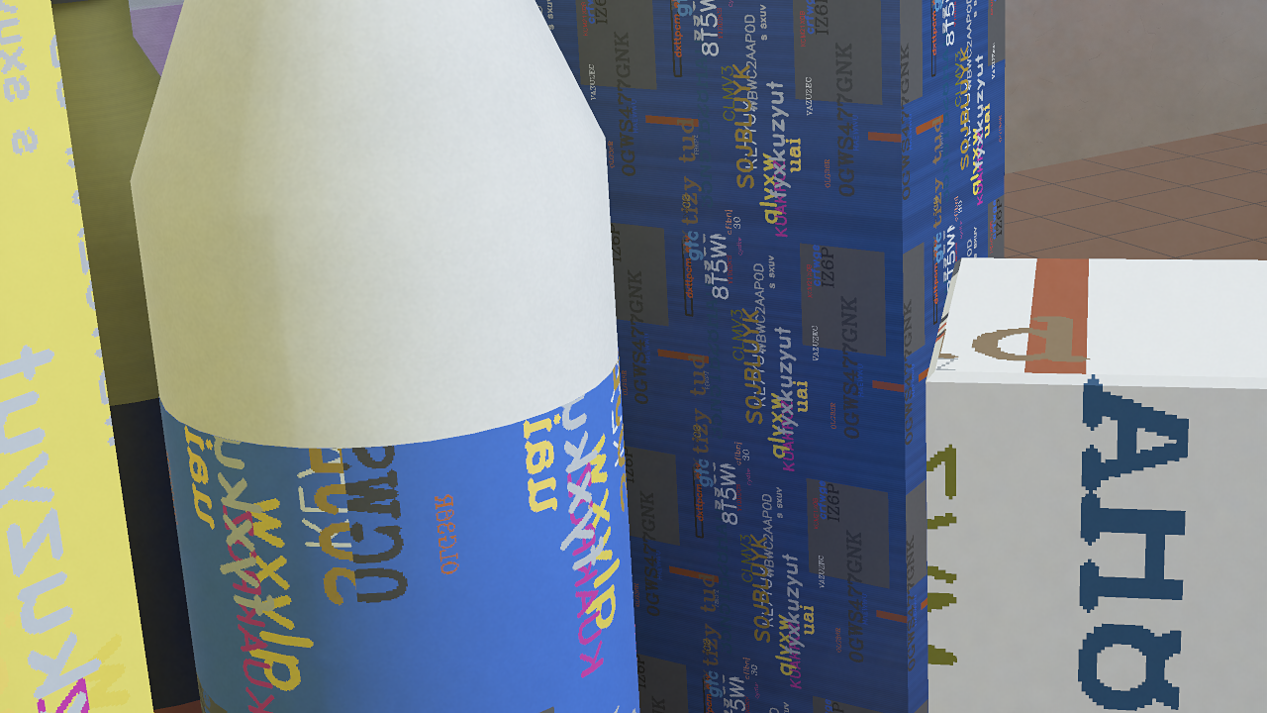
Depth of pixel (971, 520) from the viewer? About 7.5 inches.
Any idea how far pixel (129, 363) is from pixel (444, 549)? About 4.2 inches.
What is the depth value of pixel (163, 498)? About 15.6 inches.
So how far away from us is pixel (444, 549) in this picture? About 12.1 inches.
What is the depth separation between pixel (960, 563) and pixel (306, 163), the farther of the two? About 3.8 inches.
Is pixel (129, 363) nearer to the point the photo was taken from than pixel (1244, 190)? Yes.
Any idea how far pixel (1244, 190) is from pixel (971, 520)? About 34.6 inches.
